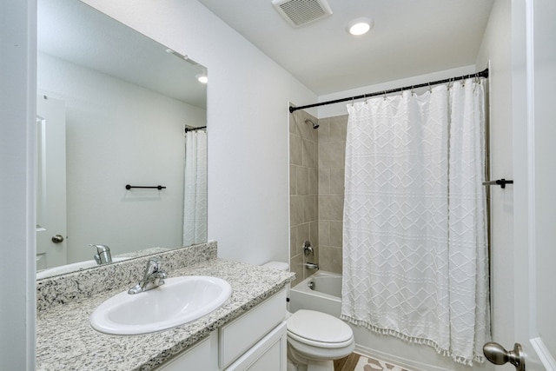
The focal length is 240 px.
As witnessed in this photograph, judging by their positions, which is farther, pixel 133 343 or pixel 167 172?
pixel 167 172

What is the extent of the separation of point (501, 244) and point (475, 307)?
0.52 meters

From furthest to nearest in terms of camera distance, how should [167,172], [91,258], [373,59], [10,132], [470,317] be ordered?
[373,59]
[470,317]
[167,172]
[91,258]
[10,132]

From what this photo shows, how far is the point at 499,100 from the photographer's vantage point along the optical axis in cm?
133

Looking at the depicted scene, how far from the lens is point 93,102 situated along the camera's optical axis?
3.28 ft

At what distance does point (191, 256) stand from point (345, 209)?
127cm

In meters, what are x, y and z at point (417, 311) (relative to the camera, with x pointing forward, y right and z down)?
(1.77, 1.01, 0.91)

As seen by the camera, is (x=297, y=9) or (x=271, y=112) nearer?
(x=297, y=9)

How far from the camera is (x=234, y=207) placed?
1.61 metres

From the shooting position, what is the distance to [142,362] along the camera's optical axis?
57 centimetres

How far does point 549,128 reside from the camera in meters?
0.45

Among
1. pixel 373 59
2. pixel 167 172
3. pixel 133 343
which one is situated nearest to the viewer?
pixel 133 343

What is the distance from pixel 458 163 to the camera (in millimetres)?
1633

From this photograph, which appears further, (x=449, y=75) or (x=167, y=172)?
(x=449, y=75)

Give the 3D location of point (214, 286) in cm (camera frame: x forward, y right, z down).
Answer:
(104, -27, 43)

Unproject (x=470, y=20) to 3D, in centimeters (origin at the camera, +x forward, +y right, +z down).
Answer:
(153, 121, -104)

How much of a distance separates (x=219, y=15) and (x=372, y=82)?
5.40ft

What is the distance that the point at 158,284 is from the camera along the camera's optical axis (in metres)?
1.01

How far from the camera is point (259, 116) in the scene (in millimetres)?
1863

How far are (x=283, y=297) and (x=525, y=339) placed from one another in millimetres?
812

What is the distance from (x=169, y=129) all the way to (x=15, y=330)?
3.77 ft

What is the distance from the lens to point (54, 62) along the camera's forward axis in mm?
893

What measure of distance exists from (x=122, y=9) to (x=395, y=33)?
5.36 ft
